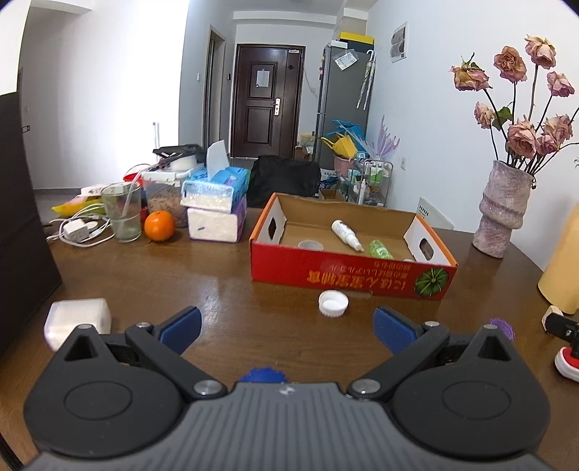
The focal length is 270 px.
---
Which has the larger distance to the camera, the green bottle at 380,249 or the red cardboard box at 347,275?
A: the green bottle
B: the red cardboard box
A
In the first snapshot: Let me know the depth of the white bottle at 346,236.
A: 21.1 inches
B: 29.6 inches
A
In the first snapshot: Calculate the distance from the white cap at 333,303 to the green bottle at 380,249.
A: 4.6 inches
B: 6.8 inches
B
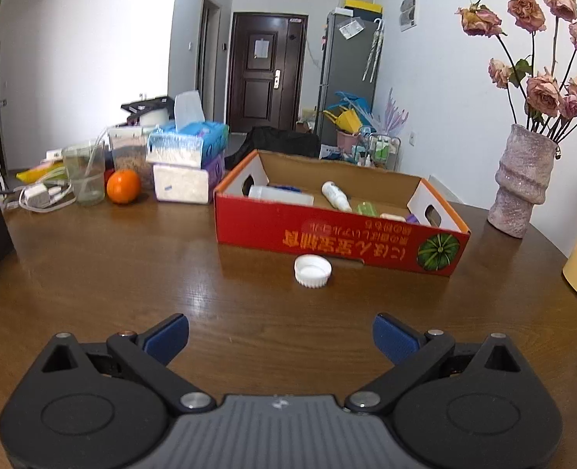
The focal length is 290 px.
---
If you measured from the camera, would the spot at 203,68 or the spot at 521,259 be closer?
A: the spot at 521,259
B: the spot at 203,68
A
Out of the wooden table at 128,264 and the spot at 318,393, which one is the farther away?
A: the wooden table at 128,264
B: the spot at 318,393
A
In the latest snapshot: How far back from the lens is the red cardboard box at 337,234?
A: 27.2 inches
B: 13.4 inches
B
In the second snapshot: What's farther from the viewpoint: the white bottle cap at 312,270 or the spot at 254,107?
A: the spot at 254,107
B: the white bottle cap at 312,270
A
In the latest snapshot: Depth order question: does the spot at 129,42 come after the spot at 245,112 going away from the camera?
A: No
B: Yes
A
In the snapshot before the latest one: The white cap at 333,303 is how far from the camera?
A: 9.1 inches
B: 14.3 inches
B
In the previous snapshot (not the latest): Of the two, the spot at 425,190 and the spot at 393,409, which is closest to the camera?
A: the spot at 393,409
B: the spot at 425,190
A
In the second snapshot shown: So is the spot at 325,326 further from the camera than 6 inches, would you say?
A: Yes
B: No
A
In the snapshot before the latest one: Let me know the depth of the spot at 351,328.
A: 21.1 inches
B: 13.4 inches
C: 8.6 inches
B
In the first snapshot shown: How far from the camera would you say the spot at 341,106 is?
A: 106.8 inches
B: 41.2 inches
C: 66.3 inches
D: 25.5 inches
A
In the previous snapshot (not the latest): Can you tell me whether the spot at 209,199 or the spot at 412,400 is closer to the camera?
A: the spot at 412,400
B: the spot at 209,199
A
